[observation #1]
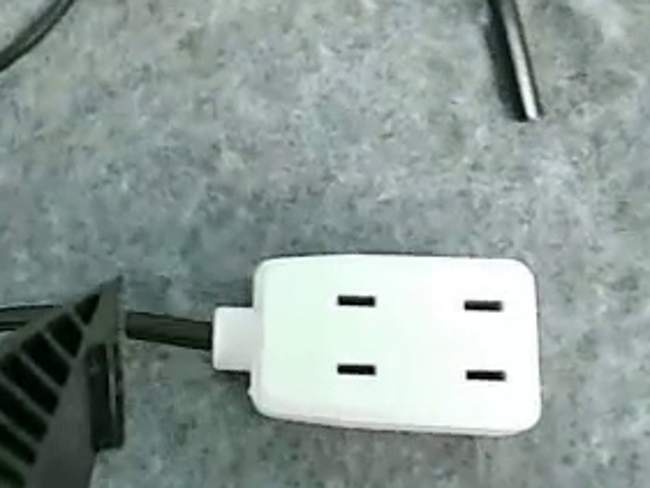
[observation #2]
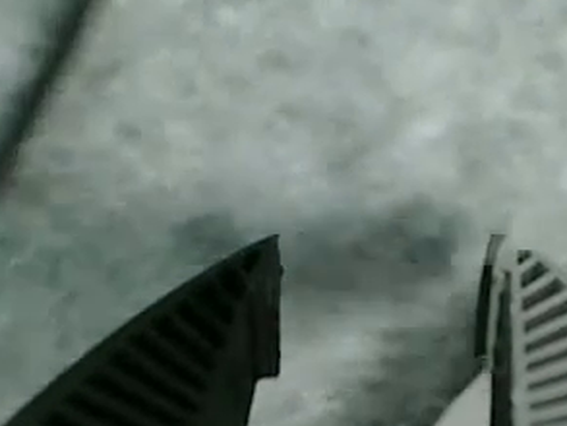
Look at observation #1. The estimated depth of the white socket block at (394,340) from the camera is 187 mm.
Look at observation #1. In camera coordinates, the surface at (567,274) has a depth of 205 mm.
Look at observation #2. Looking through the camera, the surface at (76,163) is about 119 mm away.
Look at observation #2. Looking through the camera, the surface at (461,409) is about 141 mm away.
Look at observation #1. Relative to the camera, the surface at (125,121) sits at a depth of 211 mm.
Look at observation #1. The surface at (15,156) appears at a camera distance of 212 mm.
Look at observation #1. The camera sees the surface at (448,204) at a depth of 207 mm.
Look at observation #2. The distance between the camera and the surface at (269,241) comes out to 124 mm.
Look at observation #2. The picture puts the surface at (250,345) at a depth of 118 mm.
